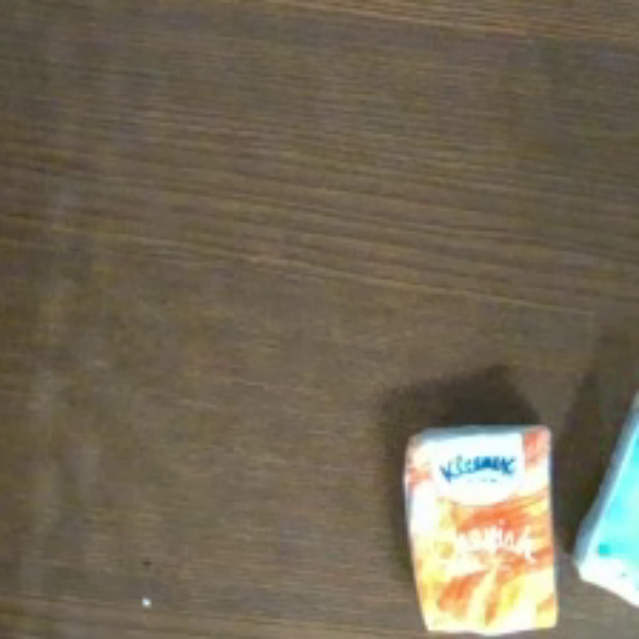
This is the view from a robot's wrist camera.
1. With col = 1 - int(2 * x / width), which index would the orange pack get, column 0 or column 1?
Column 0
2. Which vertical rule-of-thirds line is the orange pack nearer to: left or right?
Right
